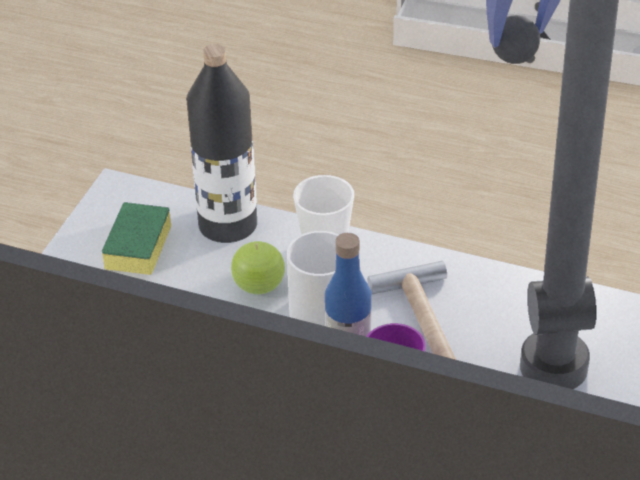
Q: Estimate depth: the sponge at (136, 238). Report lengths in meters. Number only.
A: 2.19
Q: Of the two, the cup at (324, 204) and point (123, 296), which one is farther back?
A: cup at (324, 204)
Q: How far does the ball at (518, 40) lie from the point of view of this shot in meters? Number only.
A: 2.07
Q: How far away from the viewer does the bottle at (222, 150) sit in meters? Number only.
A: 2.12
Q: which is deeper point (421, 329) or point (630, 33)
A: point (630, 33)
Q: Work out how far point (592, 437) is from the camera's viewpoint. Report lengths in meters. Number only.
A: 1.24
